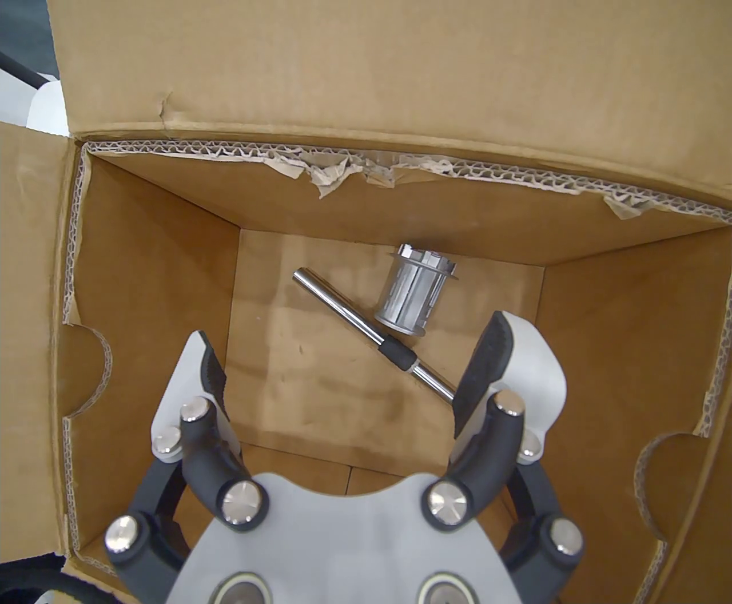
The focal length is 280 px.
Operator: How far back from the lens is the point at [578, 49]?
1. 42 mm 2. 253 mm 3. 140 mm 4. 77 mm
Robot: 4
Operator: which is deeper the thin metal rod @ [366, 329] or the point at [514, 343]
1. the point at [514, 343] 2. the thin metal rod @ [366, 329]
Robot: 2
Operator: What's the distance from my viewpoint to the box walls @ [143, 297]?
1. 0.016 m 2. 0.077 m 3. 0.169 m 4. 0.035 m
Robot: 3
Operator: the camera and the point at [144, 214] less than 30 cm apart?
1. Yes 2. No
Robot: 1
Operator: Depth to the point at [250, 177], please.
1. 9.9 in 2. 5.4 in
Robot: 2
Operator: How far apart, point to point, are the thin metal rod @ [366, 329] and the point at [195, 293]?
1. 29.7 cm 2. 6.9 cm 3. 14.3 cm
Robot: 3
